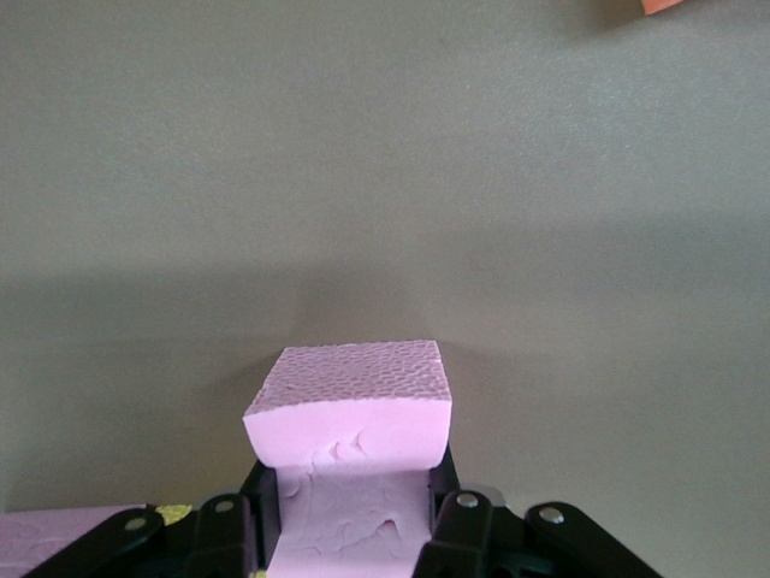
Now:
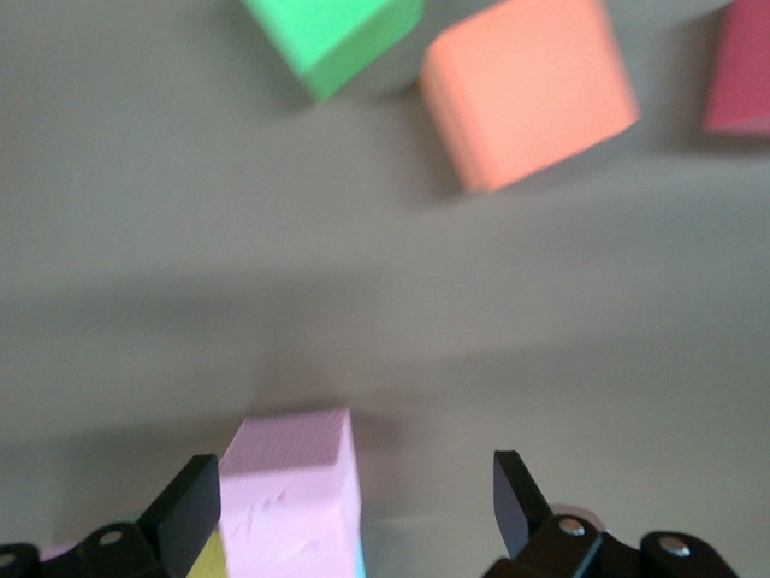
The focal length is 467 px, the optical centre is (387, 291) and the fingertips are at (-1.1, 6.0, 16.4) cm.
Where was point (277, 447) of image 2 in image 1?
[346, 372]
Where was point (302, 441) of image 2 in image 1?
[383, 367]
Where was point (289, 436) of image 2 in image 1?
[361, 362]
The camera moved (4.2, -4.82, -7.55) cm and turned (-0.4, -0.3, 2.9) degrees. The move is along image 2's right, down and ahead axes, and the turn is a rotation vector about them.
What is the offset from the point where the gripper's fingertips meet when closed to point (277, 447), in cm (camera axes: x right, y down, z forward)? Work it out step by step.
Match in image 1: (346, 372)
Lens distortion: small
Without the rotation = (346, 372) rotated by (0.4, 0.3, -2.9) degrees = (353, 371)
Shift in x = 353 - 277 = 76 px
Pixels from centre = 353 - 387 = -34 px
Depth = (focal length · move right - pixels from centre · move ahead) / shift = (467 · 4.2 - (-34) · (-7.55)) / 76 = (1961.4 - 256.7) / 76 = 1704.7 / 76 = 22.4 cm
Right of the camera = (x - centre x) · depth / focal length = (277 - 387) · 22.4 / 467 = -5.3 cm
Down from the camera = (y - centre y) · depth / focal length = (447 - 291) · 22.4 / 467 = 7.5 cm
Offset = (right, down, depth) - fingertips = (-5.3, 7.5, 22.4) - (-1.1, 6.0, 16.4) = (-4.2, 1.5, 6.0) cm
Would closing now pinch that exact spot? no
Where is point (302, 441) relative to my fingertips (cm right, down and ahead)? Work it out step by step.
Match in image 1: (383, 367)
Lens distortion: small
Without the rotation = (383, 367) rotated by (0.4, 0.3, -2.9) degrees = (389, 364)
Shift in x = 389 - 302 = 87 px
Pixels from centre = 389 - 387 = 2 px
Depth = (focal length · move right - pixels from centre · move ahead) / shift = (467 · 4.2 - 2 · (-7.55)) / 87 = (1961.4 - (-15.1)) / 87 = 1976.5 / 87 = 22.7 cm
Right of the camera = (x - centre x) · depth / focal length = (302 - 387) · 22.7 / 467 = -4.1 cm
Down from the camera = (y - centre y) · depth / focal length = (441 - 291) · 22.7 / 467 = 7.3 cm
Offset = (right, down, depth) - fingertips = (-4.1, 7.3, 22.7) - (-1.1, 6.0, 16.4) = (-3.0, 1.3, 6.3) cm
Would closing now pinch that exact spot? no
